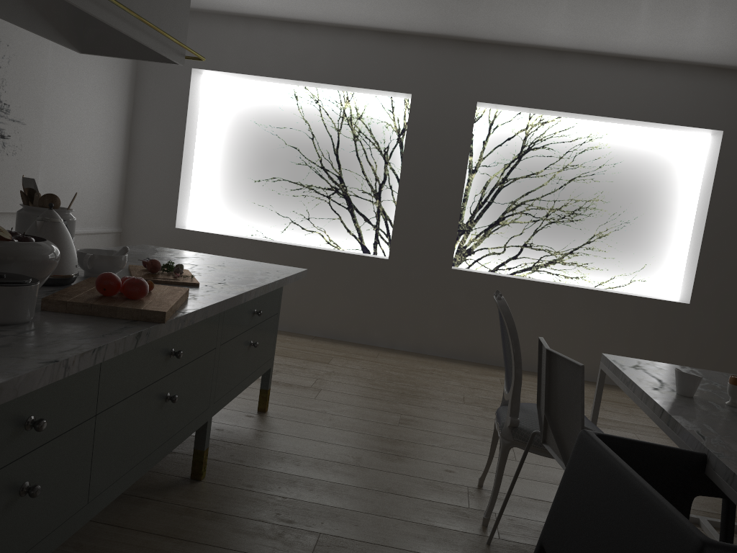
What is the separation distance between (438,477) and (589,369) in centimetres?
256

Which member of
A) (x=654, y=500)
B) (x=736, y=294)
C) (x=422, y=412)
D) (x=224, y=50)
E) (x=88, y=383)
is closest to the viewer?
(x=654, y=500)

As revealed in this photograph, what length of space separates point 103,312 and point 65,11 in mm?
1269

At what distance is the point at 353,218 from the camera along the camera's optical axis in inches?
211

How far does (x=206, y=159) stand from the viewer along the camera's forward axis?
5472mm

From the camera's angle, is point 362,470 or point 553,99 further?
point 553,99

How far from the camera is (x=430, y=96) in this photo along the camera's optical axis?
4788 mm

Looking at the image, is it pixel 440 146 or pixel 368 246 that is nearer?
pixel 440 146

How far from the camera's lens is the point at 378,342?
501cm

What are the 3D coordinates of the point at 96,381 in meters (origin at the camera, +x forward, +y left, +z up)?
(1.48, 0.63, -0.24)

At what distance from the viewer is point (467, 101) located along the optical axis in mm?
4758

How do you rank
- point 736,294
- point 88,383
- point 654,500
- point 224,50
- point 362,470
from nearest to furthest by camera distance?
point 654,500, point 88,383, point 362,470, point 736,294, point 224,50

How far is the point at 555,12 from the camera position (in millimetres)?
3844

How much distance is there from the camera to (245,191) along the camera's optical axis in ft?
17.9

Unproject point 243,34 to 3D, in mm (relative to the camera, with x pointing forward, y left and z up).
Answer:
(4922, 963, 1868)

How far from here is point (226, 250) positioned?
16.7ft

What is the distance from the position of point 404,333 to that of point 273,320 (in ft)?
6.84

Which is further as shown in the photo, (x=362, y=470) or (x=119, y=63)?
(x=119, y=63)

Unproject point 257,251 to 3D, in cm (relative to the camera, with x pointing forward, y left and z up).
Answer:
(507, 88, 20)

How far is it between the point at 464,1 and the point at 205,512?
10.5 feet

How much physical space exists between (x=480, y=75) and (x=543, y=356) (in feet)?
10.6

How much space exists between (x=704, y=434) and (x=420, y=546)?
0.94 meters

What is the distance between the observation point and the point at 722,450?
1.64 metres
